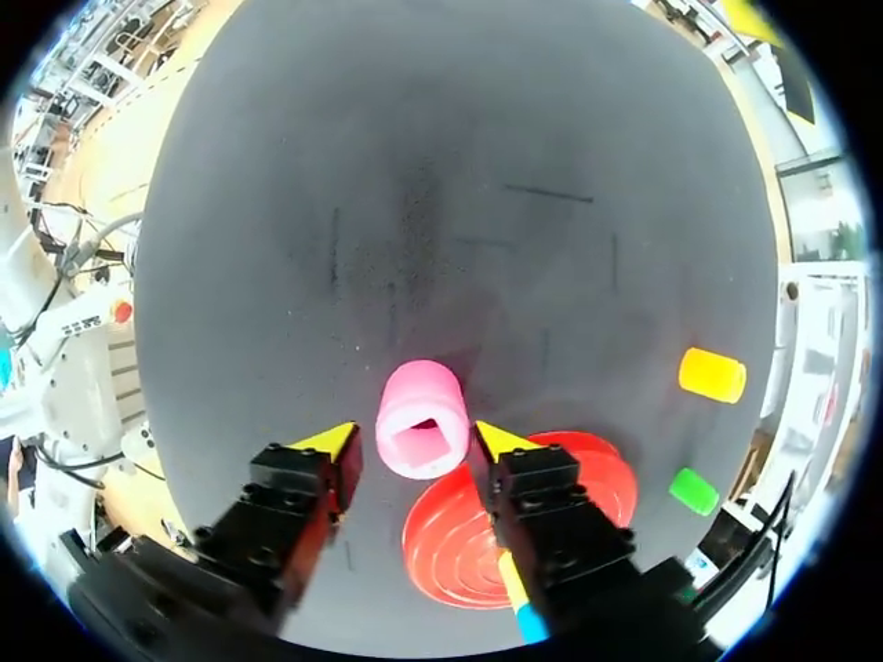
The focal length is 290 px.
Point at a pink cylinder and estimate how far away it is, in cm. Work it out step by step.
Position in the image: (421, 419)
Opposite edges: (377, 419), (468, 419)
Span in the image = 468 - 377 = 91 px
Actual span: about 3.3 cm
Distance = focal length * actual span / span in the image = 290 * 3.3 / 91 = 10.5 cm
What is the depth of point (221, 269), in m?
0.14
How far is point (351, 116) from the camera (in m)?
0.13
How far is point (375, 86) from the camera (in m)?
0.13
